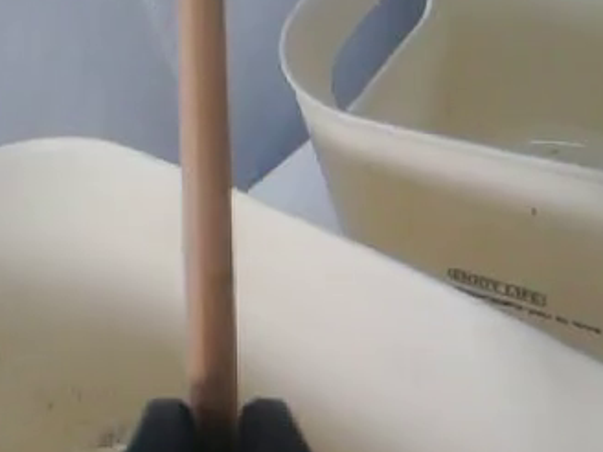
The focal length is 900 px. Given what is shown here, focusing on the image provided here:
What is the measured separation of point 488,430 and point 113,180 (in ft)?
0.410

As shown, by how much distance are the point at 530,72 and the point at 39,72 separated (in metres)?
0.211

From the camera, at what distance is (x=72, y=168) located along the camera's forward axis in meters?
0.265

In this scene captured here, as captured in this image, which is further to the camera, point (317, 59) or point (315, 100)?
point (317, 59)

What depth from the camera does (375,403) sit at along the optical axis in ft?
0.762

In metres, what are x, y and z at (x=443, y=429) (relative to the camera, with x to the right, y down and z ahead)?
(0.033, 0.047, 0.216)

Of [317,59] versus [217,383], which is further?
[317,59]

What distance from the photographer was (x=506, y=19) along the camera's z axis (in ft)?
1.248

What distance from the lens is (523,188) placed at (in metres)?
0.228

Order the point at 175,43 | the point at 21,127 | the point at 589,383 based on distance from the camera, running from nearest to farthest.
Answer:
the point at 589,383, the point at 21,127, the point at 175,43

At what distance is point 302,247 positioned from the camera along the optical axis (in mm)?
220

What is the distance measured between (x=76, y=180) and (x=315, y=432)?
10.3cm

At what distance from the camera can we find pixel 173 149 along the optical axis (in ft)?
1.524

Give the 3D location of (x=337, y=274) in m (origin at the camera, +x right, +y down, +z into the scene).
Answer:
(0.008, 0.012, 0.216)

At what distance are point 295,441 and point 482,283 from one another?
0.567 ft

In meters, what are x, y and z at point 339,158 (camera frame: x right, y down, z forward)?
(0.011, -0.019, 0.262)

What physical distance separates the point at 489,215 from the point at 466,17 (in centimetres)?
15.2

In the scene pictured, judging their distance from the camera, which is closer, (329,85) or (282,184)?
(329,85)

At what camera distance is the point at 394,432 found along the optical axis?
23.3cm

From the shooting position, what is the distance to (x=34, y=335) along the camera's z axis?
1.004 ft

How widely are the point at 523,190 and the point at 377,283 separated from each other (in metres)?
0.048

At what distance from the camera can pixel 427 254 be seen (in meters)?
0.271

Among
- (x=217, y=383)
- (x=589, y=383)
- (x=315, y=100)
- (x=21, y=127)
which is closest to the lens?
(x=217, y=383)
